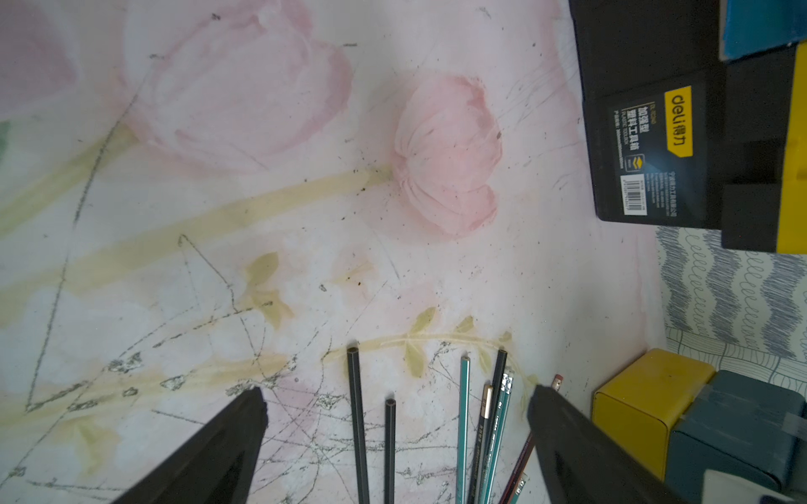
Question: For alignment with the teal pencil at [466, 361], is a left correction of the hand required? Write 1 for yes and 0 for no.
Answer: 0

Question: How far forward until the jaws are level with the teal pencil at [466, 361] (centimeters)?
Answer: Around 10.4 cm forward.

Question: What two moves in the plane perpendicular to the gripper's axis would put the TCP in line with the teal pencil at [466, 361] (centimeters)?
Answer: Shift 5.6 cm right and 9.6 cm down.

